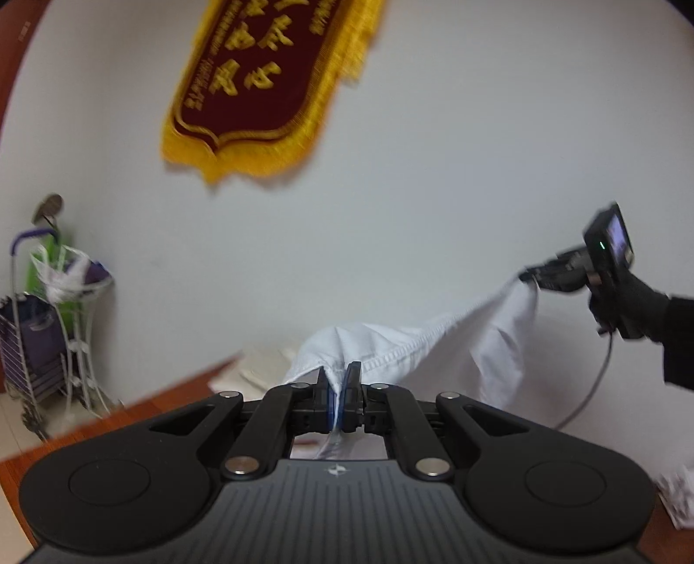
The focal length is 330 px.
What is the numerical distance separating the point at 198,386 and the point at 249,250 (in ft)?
1.157

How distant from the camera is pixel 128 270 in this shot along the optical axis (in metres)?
1.046

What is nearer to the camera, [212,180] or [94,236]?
[212,180]

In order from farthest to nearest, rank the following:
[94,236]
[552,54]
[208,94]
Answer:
[94,236]
[208,94]
[552,54]

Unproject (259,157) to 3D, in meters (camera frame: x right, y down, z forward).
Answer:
(-0.209, -0.300, 0.728)

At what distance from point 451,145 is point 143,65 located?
4.091ft

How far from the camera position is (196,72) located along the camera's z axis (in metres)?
0.782

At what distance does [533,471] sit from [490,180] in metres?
0.611

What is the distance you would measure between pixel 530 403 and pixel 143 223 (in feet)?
4.083

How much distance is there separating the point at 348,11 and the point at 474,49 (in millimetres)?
327

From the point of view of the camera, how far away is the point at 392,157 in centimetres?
63.0

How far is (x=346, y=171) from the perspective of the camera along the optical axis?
66.9cm

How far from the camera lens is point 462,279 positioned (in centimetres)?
60.9

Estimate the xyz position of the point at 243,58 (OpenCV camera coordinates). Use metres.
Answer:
(-0.281, -0.617, 0.714)

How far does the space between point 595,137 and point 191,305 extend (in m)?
1.124

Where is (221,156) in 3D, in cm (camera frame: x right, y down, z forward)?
(-32.7, -33.2, 77.1)

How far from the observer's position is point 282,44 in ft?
2.200

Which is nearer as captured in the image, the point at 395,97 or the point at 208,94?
the point at 395,97

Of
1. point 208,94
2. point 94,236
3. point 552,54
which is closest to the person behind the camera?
point 552,54

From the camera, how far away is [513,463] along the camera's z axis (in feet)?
0.187

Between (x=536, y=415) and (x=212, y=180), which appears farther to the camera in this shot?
(x=212, y=180)

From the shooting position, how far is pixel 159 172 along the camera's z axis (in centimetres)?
90.8

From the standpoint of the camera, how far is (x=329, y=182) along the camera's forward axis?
686mm
